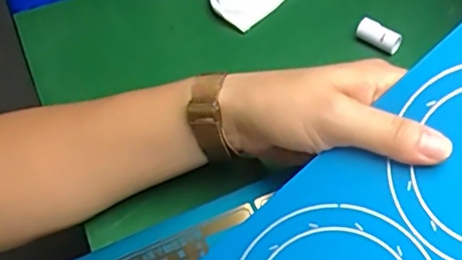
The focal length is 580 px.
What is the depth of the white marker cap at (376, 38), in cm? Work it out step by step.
Edge pixels: (357, 25), (399, 46)
Physical size ~ 3.2 cm
Size in the image = sqrt((399 - 357)**2 + (46 - 25)**2) = 47 px
Distance from the camera = focal length * physical size / size in the image = 580 * 3.2 / 47 = 39.5 cm
